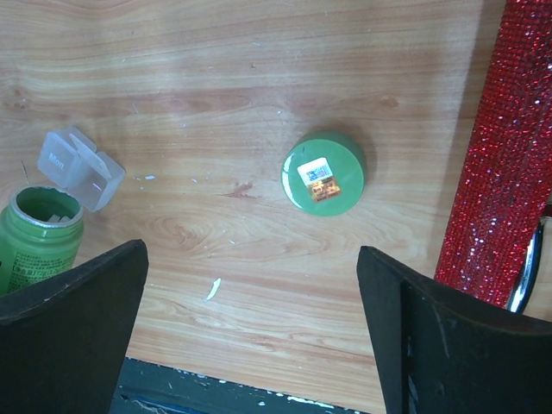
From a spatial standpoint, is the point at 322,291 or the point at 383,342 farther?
the point at 322,291

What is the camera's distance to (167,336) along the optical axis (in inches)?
14.07

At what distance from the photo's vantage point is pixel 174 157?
0.863 ft

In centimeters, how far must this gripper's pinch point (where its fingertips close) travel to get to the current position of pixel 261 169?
10.6

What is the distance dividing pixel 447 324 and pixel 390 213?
164 millimetres

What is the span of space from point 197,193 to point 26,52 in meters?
0.161

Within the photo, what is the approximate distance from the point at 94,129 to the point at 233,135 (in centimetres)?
11.4

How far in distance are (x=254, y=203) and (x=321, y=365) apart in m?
0.153

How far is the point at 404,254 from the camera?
9.55 inches

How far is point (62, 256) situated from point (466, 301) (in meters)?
0.238

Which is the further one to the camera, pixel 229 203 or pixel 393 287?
pixel 229 203

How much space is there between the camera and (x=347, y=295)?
0.889ft

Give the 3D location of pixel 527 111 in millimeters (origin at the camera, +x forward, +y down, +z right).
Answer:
(155, -40, 105)

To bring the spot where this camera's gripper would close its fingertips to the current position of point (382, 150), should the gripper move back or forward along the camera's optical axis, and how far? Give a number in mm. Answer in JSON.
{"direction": "forward", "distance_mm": 68}

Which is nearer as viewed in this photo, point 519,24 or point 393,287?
point 393,287

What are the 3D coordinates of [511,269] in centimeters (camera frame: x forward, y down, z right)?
(19.0, 3.2, 12.0)

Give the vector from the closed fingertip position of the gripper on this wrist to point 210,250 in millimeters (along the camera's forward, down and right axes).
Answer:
(142, 17, -41)

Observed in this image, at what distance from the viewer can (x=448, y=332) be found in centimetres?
7.3

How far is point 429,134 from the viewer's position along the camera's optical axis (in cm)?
20.6

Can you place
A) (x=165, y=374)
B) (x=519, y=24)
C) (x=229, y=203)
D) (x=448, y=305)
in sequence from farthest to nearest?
(x=165, y=374), (x=229, y=203), (x=519, y=24), (x=448, y=305)

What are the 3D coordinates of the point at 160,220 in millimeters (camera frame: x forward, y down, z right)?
(293, 11, -92)

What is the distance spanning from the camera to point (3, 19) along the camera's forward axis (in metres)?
0.255

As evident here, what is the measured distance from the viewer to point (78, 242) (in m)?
0.245

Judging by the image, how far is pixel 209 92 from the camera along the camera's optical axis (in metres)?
0.233

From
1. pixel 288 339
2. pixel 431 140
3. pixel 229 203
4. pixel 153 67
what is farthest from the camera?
pixel 288 339

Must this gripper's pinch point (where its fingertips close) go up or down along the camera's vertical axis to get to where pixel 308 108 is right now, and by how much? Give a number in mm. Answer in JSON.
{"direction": "up", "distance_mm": 75}

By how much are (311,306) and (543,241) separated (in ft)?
0.509
